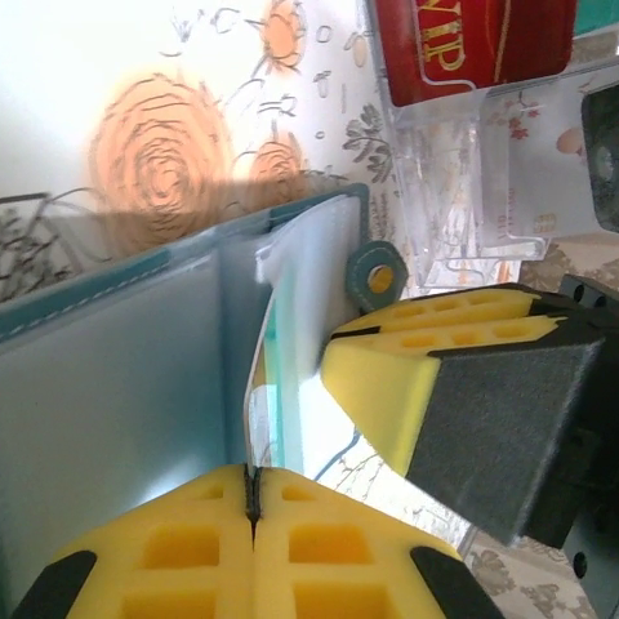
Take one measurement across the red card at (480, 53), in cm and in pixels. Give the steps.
Physical size ~ 6.0 cm
Edges: (383, 53), (570, 53)
Size in the image = 570 - 383 = 187 px
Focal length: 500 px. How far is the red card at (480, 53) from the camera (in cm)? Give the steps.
Distance from the camera = focal length * physical size / size in the image = 500 * 6.0 / 187 = 16.0 cm
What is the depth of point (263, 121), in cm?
12.6
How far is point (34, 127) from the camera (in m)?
0.077
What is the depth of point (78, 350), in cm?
8.5
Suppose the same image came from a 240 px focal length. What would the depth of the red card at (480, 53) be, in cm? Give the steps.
Distance from the camera = focal length * physical size / size in the image = 240 * 6.0 / 187 = 7.7 cm
